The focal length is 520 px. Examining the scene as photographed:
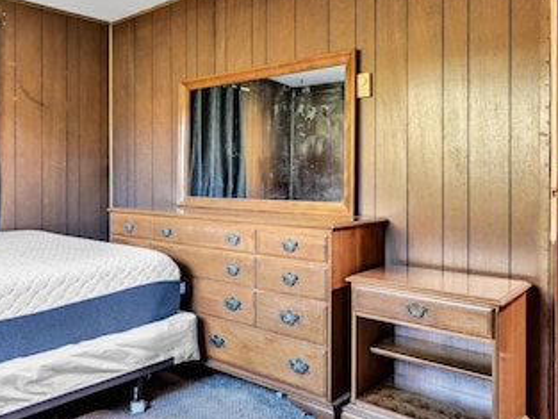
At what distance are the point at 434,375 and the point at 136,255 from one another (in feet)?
4.94

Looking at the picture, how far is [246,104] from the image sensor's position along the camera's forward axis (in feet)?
10.9

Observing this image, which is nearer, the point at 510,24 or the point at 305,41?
the point at 510,24

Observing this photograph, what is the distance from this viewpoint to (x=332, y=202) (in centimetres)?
295

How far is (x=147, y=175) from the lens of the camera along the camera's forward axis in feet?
12.9

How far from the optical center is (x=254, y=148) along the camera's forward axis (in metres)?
3.26

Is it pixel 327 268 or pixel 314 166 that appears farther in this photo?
pixel 314 166

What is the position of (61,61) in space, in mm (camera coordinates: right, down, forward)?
(-1700, -1157, 3738)

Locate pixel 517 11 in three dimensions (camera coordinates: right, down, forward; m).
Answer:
(1.00, -0.87, 2.43)

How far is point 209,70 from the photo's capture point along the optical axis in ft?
11.5

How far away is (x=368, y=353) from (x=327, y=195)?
0.86m

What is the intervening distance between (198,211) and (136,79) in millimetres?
1326

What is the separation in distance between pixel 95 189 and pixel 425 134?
2618 millimetres

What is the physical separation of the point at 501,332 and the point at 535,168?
743 mm

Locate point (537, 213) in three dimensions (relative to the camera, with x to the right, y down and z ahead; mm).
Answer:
(1049, 2, 2437)

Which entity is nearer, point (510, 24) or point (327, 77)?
point (510, 24)

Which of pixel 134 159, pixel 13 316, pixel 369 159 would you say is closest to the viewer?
pixel 13 316

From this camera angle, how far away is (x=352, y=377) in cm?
246

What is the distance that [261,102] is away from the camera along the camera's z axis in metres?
3.23

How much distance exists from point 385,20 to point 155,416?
7.49 ft

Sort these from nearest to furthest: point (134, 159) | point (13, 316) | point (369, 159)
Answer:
point (13, 316)
point (369, 159)
point (134, 159)

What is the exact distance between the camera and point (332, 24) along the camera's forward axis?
2.93m

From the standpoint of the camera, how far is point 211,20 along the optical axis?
11.4ft
